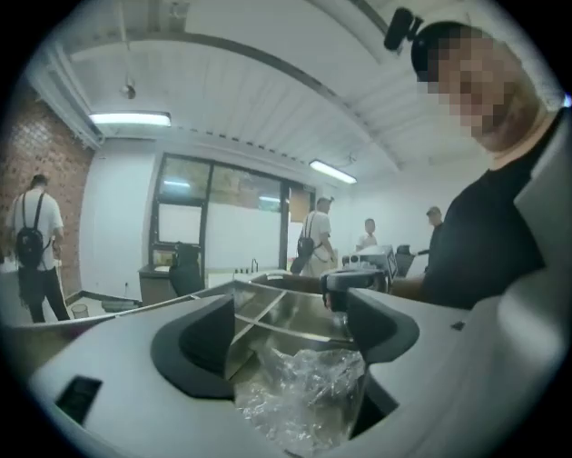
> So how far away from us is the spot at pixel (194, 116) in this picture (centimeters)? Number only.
138.8
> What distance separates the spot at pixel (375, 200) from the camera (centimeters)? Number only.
272.6
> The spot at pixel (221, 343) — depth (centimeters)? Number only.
6.2
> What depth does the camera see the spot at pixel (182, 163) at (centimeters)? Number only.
192.4
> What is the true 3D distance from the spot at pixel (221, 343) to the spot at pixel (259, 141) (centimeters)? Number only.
257.4
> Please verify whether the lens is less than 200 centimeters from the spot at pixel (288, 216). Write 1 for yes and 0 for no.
0
